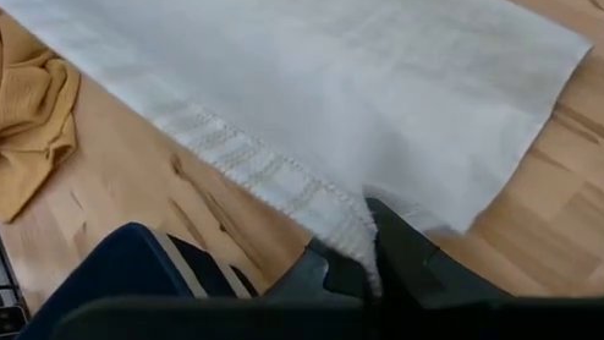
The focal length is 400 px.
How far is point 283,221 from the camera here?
1.374 feet

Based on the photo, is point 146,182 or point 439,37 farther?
point 146,182

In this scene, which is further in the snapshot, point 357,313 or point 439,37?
point 439,37

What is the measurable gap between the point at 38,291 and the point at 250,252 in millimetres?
331

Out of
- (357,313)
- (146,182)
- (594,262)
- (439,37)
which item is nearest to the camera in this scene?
(357,313)

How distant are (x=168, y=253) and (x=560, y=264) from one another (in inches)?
11.83

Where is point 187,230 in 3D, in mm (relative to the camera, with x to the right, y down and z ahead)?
(-130, 69, 464)

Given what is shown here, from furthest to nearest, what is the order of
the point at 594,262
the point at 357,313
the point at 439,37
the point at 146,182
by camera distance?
the point at 146,182 → the point at 439,37 → the point at 594,262 → the point at 357,313

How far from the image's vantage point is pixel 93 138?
1.902 feet

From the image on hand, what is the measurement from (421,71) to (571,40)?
13.1 centimetres

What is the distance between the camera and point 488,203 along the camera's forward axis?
331 mm

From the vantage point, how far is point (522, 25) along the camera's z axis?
1.155 feet

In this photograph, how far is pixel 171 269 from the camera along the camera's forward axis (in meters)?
0.287

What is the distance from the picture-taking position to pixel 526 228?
1.039 ft

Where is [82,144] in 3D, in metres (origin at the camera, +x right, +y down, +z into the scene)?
(-0.316, -0.036, 0.586)

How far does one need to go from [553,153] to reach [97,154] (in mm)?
552

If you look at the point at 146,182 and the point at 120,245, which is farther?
the point at 146,182

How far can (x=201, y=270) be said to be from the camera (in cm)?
33.5

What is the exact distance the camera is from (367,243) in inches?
3.31

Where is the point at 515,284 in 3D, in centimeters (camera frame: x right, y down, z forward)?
(17.1, 9.2, 31.1)

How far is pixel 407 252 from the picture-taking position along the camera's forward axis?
7.4cm

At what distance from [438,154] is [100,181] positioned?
439 millimetres

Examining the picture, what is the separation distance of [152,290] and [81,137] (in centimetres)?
33.0
